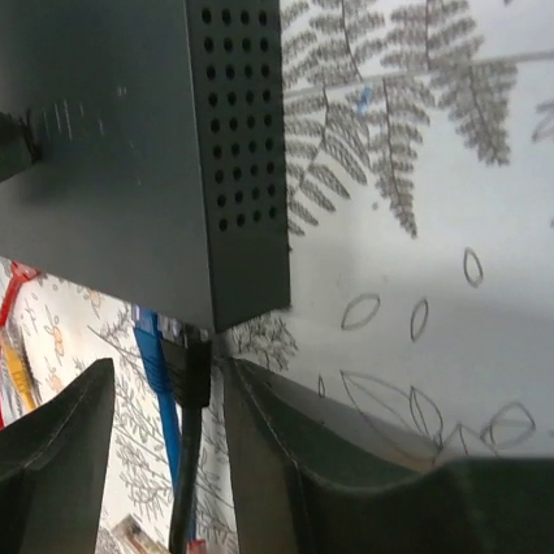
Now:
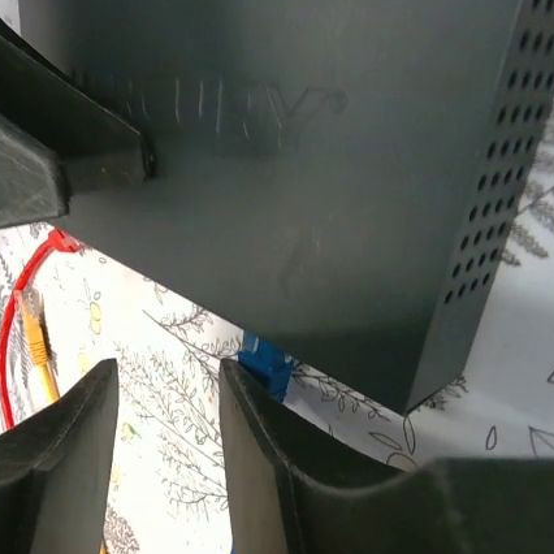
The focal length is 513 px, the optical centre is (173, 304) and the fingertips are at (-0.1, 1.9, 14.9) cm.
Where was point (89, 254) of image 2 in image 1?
[45, 282]
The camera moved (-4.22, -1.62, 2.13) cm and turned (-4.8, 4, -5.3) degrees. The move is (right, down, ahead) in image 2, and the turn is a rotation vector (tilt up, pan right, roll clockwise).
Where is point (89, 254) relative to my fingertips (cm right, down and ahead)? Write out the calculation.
In image 1: (45, 282)
Lens distortion: small
Without the rotation = (45, 282) rotated by (4.8, -4, 5.3) degrees = (10, 224)
Parallax in x = 10 - 89 = -79 px
Pixels from centre = 10 - 173 = -163 px
Depth = (focal length * move right - pixels from centre * move ahead) / parallax = (513 * (-4.22) - (-163) * 2.13) / (-79) = (-2164.86 - (-347.19)) / (-79) = -1817.67 / (-79) = 23.0 cm
Right of the camera = (x - centre x) * depth / focal length = (89 - 173) * 23.0 / 513 = -3.8 cm
Down from the camera = (y - centre y) * depth / focal length = (254 - 304) * 23.0 / 513 = -2.2 cm
From the fingertips = (right, down, depth) - fingertips = (-3.8, -2.2, 23.0) - (-0.1, 1.9, 14.9) = (-3.7, -4.1, 8.1) cm
Between the fingers? no
